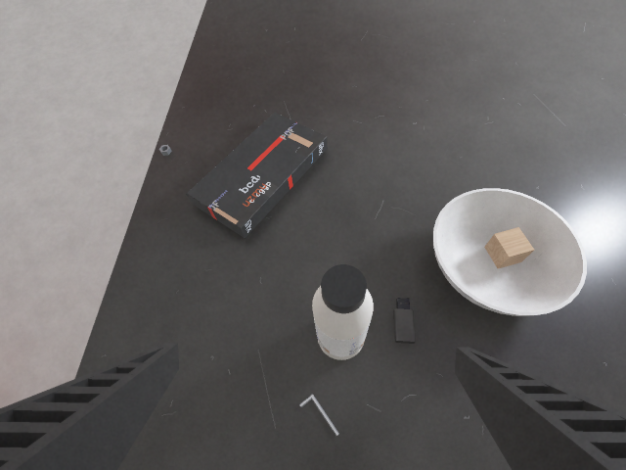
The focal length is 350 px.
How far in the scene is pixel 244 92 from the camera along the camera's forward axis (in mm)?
530

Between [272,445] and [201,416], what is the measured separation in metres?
0.068

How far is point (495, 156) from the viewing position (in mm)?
439

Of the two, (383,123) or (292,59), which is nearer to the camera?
(383,123)

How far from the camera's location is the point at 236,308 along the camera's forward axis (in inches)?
13.98

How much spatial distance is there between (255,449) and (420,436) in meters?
0.138

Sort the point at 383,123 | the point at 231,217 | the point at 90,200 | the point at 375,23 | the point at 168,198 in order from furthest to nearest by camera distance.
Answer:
the point at 90,200 > the point at 375,23 > the point at 383,123 > the point at 168,198 > the point at 231,217

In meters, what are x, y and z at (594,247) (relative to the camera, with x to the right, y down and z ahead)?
(0.298, 0.013, 0.368)

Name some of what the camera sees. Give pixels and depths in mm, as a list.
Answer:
- nut (165,150): 467 mm
- bowl (516,282): 349 mm
- block (509,248): 337 mm
- hex key (321,410): 301 mm
- bottle (342,311): 228 mm

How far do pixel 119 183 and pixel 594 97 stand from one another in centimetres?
169.2

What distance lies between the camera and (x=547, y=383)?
0.268ft

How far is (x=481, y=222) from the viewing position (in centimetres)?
37.5

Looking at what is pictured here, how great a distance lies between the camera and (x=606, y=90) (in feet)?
1.605

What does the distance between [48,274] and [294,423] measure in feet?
4.870

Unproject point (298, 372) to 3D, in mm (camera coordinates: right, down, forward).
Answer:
(-13, 127, 321)

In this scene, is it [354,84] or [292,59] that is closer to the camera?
[354,84]

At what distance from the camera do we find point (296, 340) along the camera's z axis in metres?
0.336

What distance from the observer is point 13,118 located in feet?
6.127
